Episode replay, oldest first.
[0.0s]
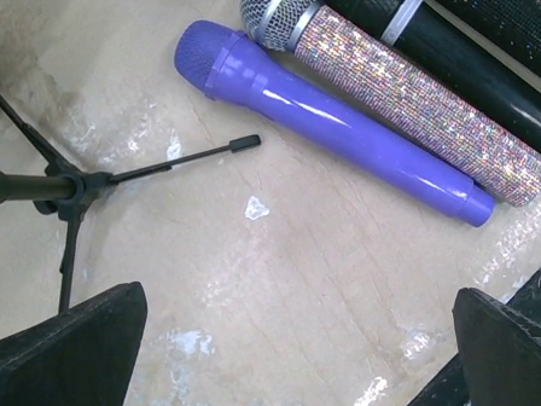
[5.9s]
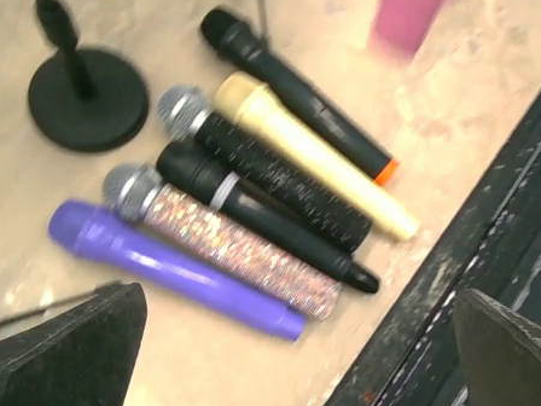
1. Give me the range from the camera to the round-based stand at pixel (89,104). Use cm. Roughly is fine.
around 51 centimeters
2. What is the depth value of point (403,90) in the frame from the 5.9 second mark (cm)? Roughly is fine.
around 57 centimeters
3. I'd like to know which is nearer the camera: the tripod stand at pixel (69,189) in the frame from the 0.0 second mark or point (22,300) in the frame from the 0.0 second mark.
the tripod stand at pixel (69,189) in the frame from the 0.0 second mark
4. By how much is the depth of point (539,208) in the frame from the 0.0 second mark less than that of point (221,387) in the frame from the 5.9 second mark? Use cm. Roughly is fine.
11 centimeters
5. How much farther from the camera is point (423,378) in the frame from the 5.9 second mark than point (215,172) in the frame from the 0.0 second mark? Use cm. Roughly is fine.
10 centimeters
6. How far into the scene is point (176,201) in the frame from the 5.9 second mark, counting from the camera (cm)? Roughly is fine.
around 47 centimeters
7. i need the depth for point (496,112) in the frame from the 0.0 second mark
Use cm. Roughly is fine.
around 33 centimeters
